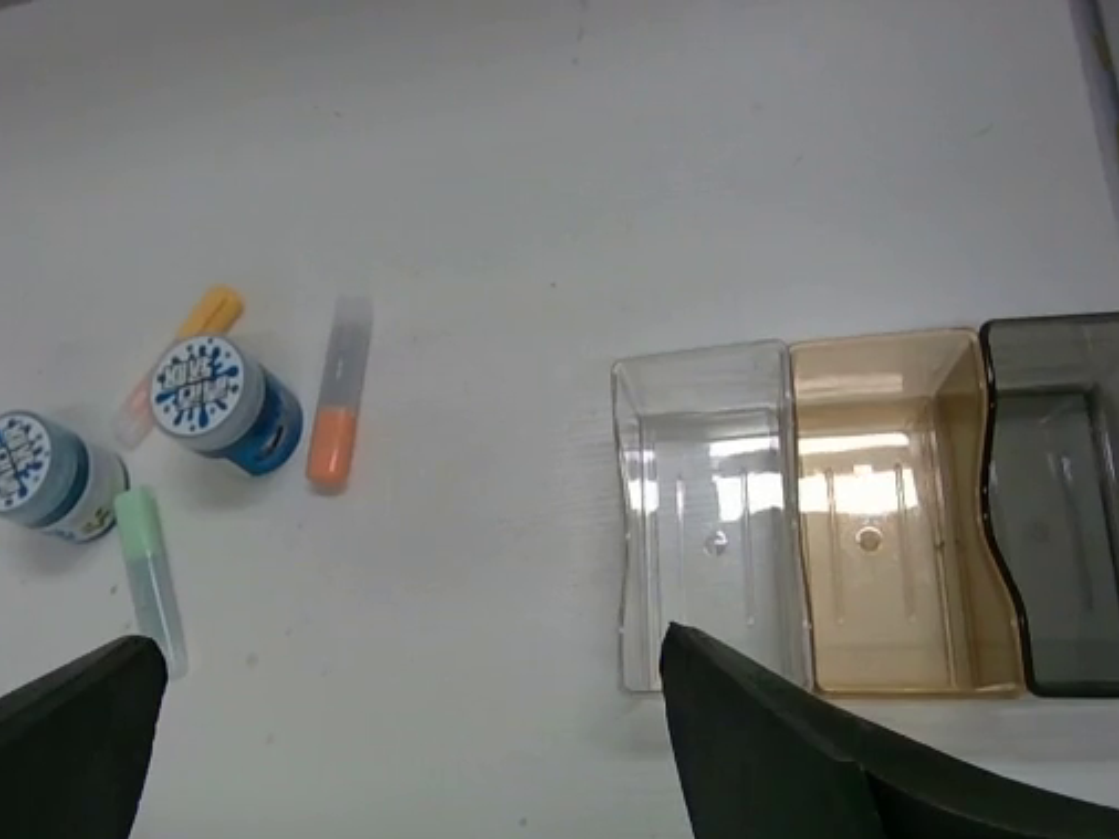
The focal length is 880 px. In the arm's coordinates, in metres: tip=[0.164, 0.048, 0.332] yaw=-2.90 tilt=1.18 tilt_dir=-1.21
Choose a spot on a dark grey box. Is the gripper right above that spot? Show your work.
Dark grey box: at (1064, 503)
Going straight down, the gripper lands at: (608, 748)
Error right in the image ≈ 0.221 m
Error up in the image ≈ 0.105 m
Image right, in the arm's axes = (cos(yaw), sin(yaw)) = (cos(-2.90), sin(-2.90)) = (-0.971, -0.239)
Image up, in the arm's axes = (-sin(yaw), cos(yaw)) = (0.239, -0.971)
Move = error right × image right + error up × image up = 0.221 × (-0.971, -0.239) + 0.105 × (0.239, -0.971) = (-0.189, -0.155) m
Target = tip + move = (0.164, 0.048) + (-0.189, -0.155) = (-0.025, -0.107) m
Length of the move = √((-0.189)² + (-0.155)²) = 0.244 m
Lined up (within 0.02 m)? 0.244 ≥ 0.02, so no
